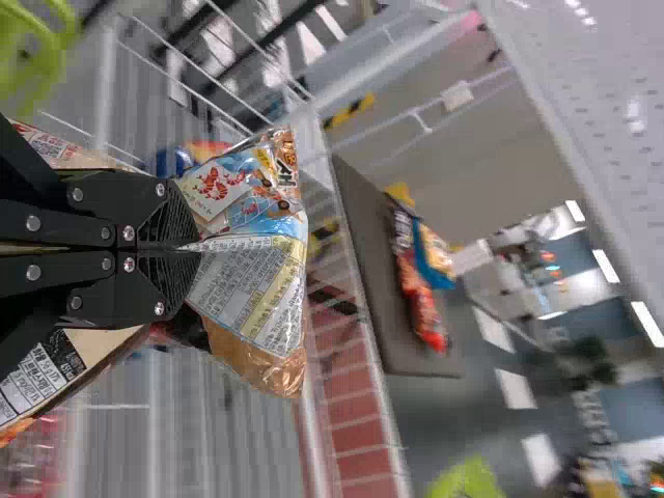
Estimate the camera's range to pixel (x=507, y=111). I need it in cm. ~167.2 centimetres.
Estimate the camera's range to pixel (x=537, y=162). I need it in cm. ~181.0 centimetres.
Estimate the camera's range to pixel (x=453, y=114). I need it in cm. ~178.1 centimetres.
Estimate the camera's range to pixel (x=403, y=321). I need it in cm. ~130.3 centimetres.
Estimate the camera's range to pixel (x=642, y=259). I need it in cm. ~32.7 centimetres.
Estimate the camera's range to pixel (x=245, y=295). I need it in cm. ~18.1 centimetres.
